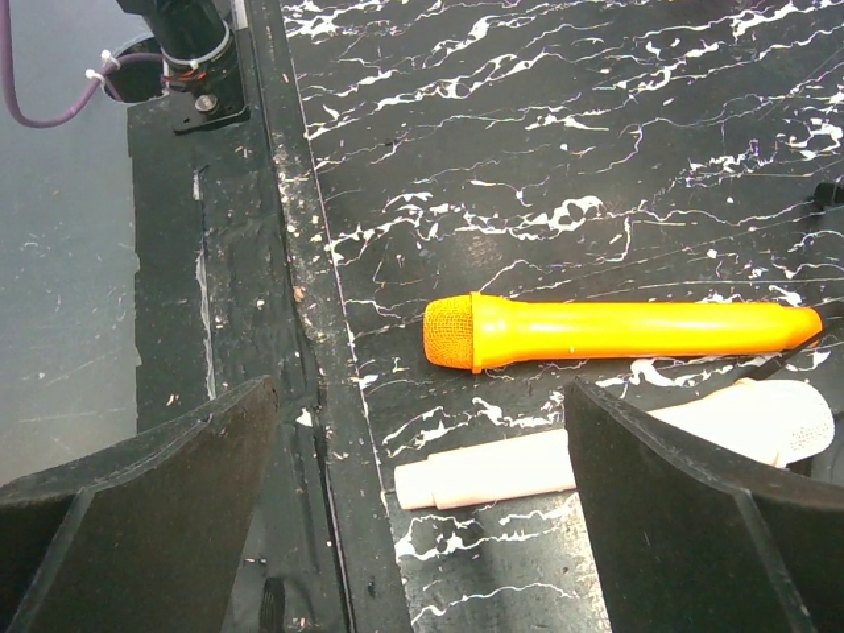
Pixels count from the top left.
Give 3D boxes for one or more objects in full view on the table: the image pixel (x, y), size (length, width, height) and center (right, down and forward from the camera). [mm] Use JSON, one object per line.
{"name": "orange microphone", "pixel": [475, 331], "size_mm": [229, 39, 49], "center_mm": [118, 12, 313]}

